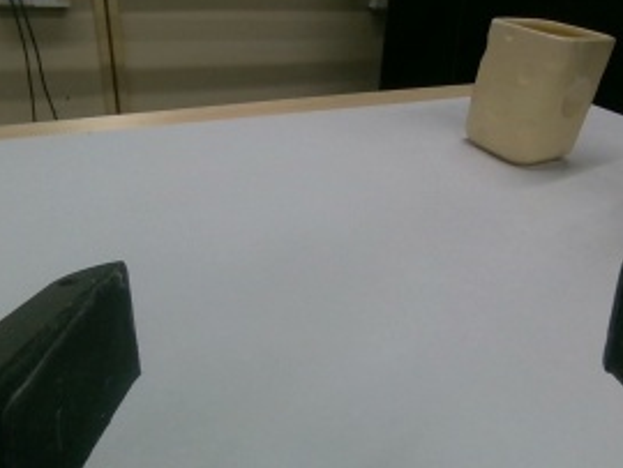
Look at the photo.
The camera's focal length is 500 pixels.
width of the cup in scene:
99 mm
